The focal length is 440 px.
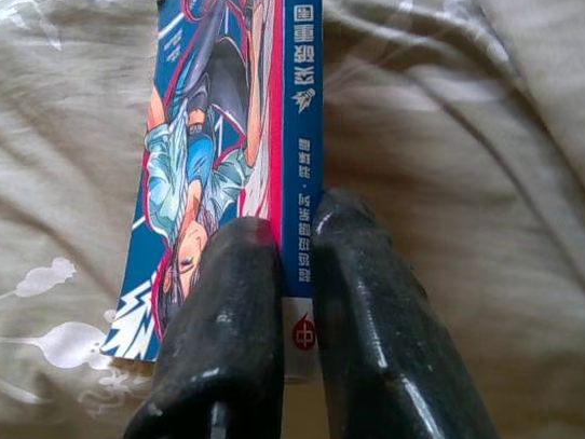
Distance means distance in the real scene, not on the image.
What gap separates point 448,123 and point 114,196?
0.163m

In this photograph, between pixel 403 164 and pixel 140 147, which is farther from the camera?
pixel 140 147

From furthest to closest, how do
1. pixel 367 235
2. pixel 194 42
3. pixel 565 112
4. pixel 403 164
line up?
pixel 194 42 → pixel 403 164 → pixel 565 112 → pixel 367 235

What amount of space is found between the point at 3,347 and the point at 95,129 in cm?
11.9

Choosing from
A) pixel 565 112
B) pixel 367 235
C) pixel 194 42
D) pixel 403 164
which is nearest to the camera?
pixel 367 235

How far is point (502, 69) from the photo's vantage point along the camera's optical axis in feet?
0.564

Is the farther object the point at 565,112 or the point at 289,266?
the point at 565,112

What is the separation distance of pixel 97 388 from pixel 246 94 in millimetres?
141

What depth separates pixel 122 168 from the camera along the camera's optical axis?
8.74 inches

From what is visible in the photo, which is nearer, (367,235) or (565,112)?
(367,235)

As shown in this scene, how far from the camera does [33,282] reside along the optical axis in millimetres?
209

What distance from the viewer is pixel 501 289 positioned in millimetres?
161

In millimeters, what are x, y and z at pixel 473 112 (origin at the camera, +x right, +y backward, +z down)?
(72, -176, -43)

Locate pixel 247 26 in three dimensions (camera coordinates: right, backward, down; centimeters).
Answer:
(-1.7, -15.7, -7.1)

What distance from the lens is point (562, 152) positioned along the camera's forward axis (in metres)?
0.159

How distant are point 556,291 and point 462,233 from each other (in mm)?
36

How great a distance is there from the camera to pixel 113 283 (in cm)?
20.1

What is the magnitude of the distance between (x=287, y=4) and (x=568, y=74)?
0.107 meters

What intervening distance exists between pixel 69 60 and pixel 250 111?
0.173 metres

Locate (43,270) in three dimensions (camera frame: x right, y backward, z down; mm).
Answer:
(-125, -210, 26)

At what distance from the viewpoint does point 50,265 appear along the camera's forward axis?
0.690 ft

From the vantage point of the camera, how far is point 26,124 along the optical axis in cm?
24.3

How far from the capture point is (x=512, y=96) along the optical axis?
17.1 centimetres
